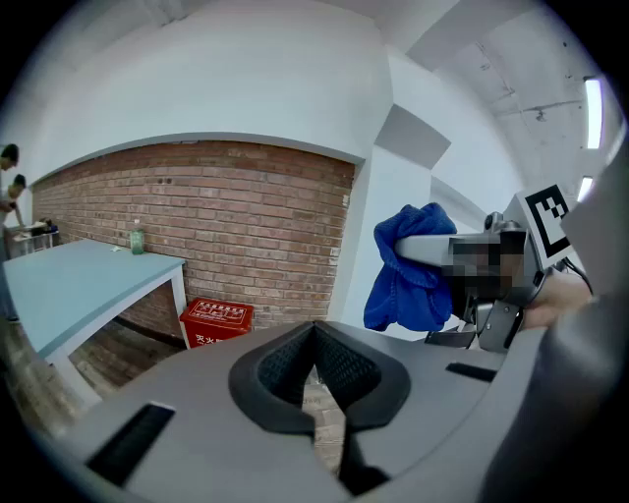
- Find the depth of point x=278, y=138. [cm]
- 58.8 cm
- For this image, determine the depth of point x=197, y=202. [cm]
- 68.8 cm
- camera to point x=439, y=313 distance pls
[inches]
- 4.5 in
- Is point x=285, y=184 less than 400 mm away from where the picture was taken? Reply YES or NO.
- NO
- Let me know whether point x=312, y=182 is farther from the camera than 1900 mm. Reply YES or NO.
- NO
